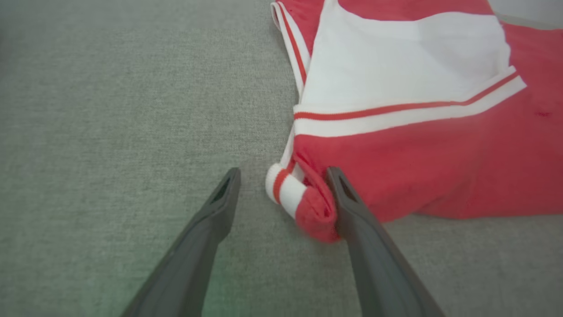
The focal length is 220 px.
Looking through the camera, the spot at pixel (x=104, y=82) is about 124 mm away.
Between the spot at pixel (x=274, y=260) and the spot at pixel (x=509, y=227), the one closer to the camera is the spot at pixel (x=274, y=260).
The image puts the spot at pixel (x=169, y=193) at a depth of 98 mm.
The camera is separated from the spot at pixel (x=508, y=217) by 116 mm.
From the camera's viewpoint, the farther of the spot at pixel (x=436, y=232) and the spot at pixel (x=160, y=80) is the spot at pixel (x=160, y=80).
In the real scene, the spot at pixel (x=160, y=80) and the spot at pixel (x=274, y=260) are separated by 123 mm, point to point.
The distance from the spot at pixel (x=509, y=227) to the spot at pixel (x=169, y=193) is 181 mm.
